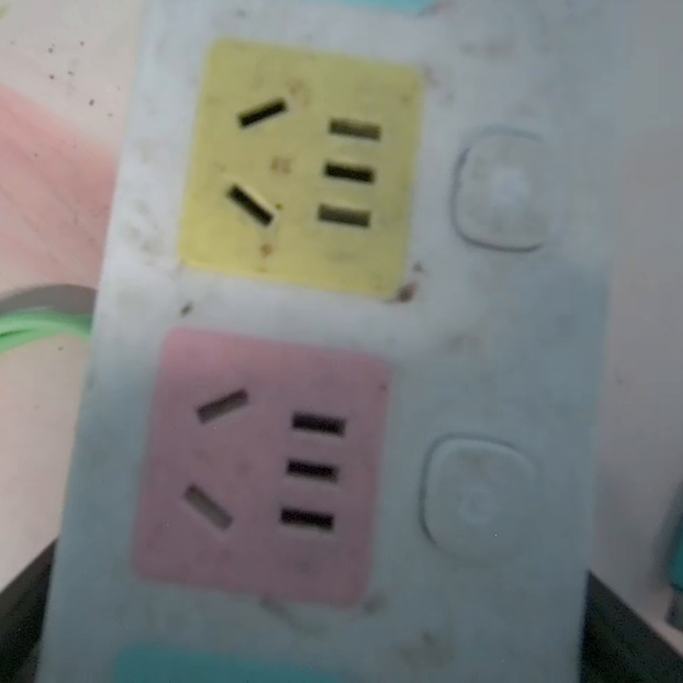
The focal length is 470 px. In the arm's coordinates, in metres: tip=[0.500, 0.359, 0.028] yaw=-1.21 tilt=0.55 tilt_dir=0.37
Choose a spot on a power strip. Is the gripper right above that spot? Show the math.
Power strip: at (334, 295)
Spot straight below the gripper: (287, 553)
Offset right in the image ≈ 0.008 m
Offset up in the image ≈ 0.047 m
Image right, in the arm's axes = (cos(yaw), sin(yaw)) = (cos(-1.21), sin(-1.21)) = (0.353, -0.936)
Image up, in the arm's axes = (-sin(yaw), cos(yaw)) = (0.936, 0.353)
Move = offset right × image right + offset up × image up = 0.008 × (0.353, -0.936) + 0.047 × (0.936, 0.353) = (0.047, 0.009) m
Goal = tip + move = (0.500, 0.359) + (0.047, 0.009) = (0.547, 0.368) m
Length of the move = √(0.047² + 0.009²) = 0.048 m
Lined up (within 0.02 m)? 0.048 ≥ 0.02, so no
